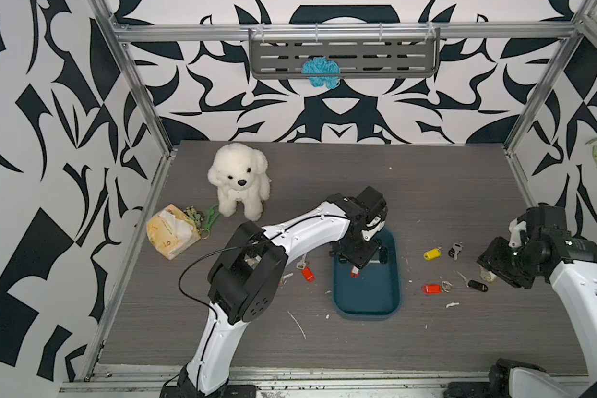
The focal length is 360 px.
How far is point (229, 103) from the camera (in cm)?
113.8
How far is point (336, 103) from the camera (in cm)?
114.5
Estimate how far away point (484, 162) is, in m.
1.214
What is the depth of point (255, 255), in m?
0.579
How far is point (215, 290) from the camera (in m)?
0.554
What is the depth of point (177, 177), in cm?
119.5
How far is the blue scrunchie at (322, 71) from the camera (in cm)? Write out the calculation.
True size ≈ 9.6 cm
Edges: (303, 71), (341, 71)
Size in the image = 341 − 303 = 38 px
Distance from the camera = focal length × true size / size in the image = 360 × 9.6 / 38 = 90.9 cm
